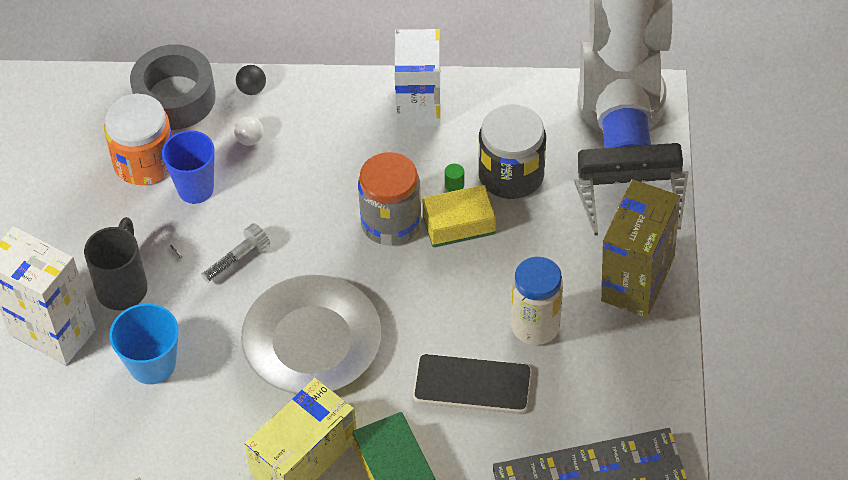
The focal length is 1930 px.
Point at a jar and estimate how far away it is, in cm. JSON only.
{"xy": [137, 138], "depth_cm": 252.6}
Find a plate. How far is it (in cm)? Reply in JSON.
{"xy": [311, 333], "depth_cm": 246.9}
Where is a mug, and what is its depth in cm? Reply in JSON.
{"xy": [116, 266], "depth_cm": 252.9}
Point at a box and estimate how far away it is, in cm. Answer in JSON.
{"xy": [639, 247], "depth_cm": 233.0}
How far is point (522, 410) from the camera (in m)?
2.397
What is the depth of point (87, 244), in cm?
244.5
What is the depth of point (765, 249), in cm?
328.2
